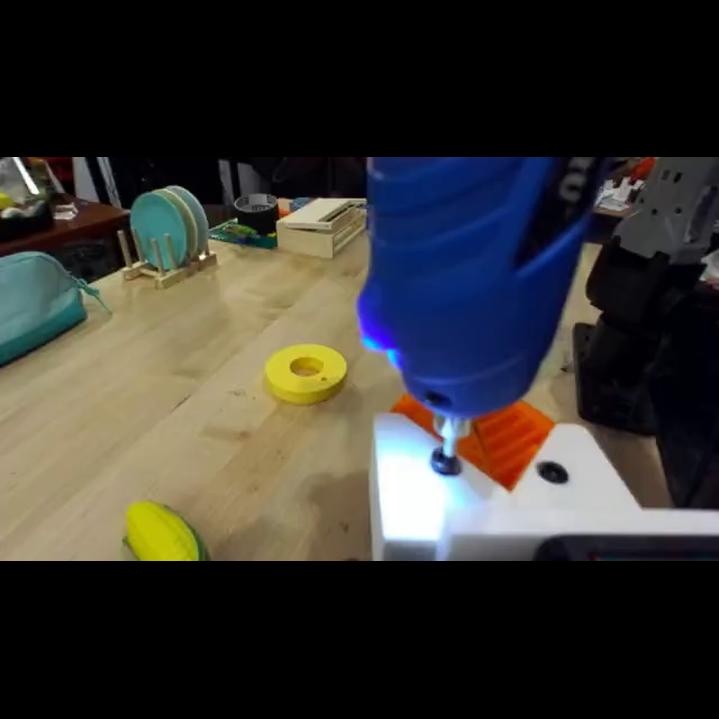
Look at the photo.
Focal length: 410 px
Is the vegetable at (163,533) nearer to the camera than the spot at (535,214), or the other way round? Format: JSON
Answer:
{"result": "spot at (535,214)"}
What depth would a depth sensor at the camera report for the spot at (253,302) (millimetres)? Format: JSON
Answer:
{"result_mm": 608}
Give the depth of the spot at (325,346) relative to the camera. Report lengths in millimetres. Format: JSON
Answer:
{"result_mm": 517}
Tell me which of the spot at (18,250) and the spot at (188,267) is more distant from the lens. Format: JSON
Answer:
{"result": "spot at (18,250)"}
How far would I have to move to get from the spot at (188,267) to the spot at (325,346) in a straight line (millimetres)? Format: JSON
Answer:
{"result_mm": 311}
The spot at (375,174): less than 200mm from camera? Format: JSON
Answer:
{"result": true}
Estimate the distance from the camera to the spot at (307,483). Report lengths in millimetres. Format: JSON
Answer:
{"result_mm": 346}
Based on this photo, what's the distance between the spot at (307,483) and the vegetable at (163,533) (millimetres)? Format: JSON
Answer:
{"result_mm": 115}
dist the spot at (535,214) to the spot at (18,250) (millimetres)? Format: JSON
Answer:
{"result_mm": 1371}
